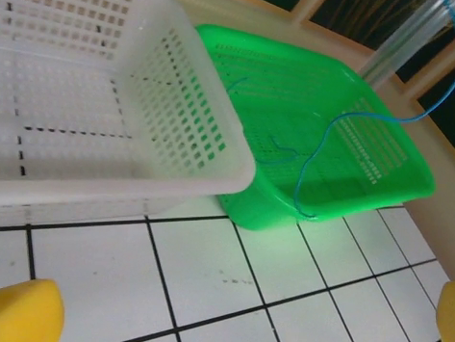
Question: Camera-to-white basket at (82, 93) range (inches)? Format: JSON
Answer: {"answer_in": 15.6}

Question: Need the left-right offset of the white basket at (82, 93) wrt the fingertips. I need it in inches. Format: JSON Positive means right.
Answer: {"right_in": -6.8}

